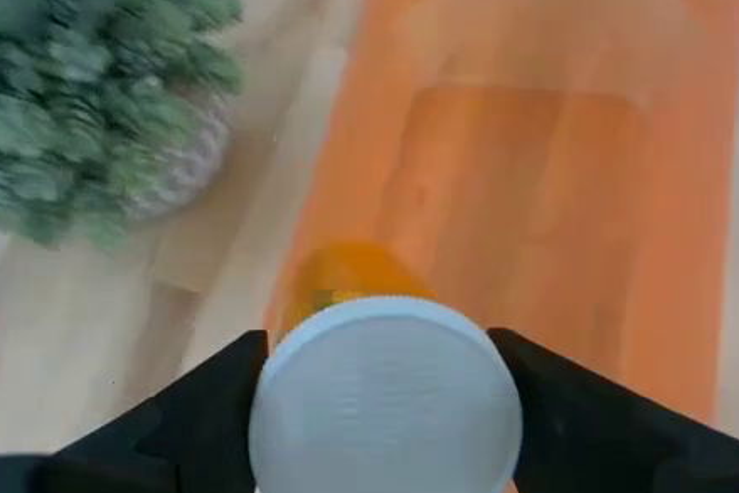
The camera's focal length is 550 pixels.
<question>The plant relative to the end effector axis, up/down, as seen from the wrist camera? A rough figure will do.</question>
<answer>up 0.06 metres</answer>
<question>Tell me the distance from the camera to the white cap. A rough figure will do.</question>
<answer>0.09 metres</answer>
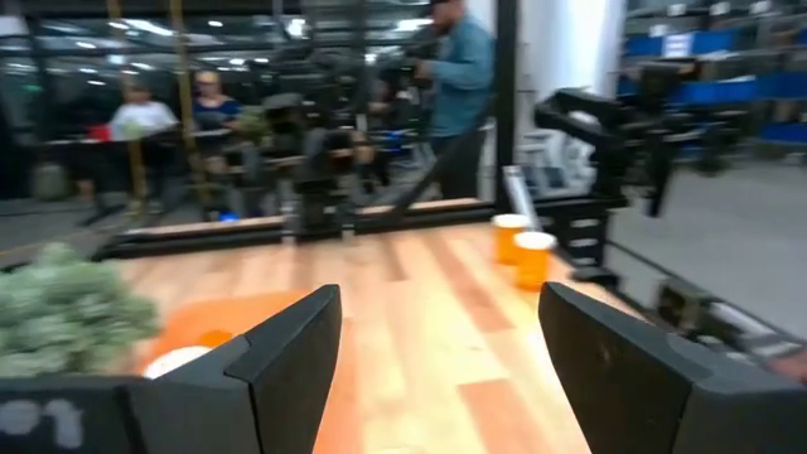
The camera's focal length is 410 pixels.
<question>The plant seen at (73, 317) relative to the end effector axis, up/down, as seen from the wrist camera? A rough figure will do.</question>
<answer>down 0.10 metres</answer>
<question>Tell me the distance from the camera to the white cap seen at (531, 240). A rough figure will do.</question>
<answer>0.53 metres</answer>
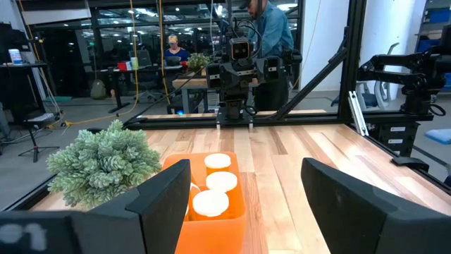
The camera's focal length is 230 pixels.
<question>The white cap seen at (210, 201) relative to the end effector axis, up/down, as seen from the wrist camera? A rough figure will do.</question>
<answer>down 0.13 metres</answer>
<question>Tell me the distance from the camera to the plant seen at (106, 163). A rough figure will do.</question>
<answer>0.31 metres</answer>
